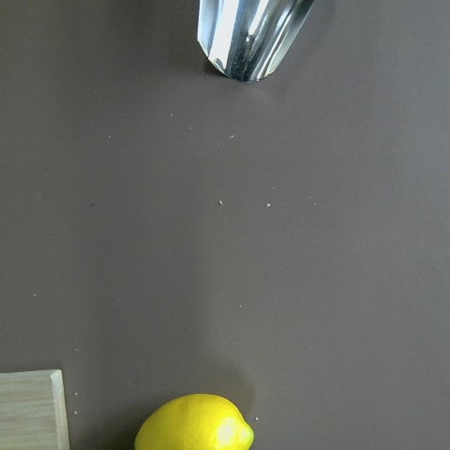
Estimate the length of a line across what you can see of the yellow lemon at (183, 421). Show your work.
Real size ~ 7.9 cm
Edges: (143, 421), (247, 421)
Apparent size = 247 - 143 = 104 px
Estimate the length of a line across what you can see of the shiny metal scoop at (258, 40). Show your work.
Real size ~ 7.5 cm
Edges: (198, 40), (293, 40)
Apparent size = 293 - 198 = 95 px
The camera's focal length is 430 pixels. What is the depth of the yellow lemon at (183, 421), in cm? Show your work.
Depth = focal length * real size / apparent size = 430 * 7.9 / 104 = 32.7 cm
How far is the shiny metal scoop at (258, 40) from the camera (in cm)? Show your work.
Depth = focal length * real size / apparent size = 430 * 7.5 / 95 = 33.9 cm
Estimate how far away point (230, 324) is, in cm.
36.2
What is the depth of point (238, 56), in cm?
34.5
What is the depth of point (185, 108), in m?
0.360
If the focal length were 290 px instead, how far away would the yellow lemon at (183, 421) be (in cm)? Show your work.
Depth = focal length * real size / apparent size = 290 * 7.9 / 104 = 22.0 cm
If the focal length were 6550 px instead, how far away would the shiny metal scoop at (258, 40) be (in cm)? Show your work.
Depth = focal length * real size / apparent size = 6550 * 7.5 / 95 = 517.1 cm
